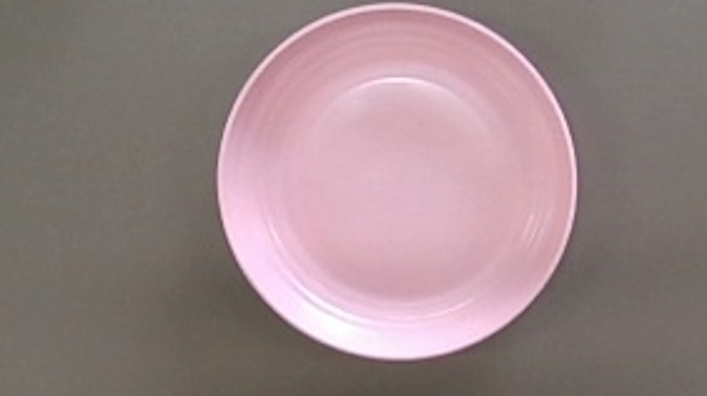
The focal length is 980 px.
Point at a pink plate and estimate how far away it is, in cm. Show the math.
Location: (399, 149)
Opposite edges: (219, 181), (575, 181)
Span in pixels = 575 − 219 = 356 px
Physical span ≈ 19.6 cm
Depth = focal length × physical span ÷ span in pixels = 980 × 19.6 ÷ 356 = 54.0 cm
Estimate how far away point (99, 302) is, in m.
0.579
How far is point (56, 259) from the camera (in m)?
0.574
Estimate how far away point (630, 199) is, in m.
0.558
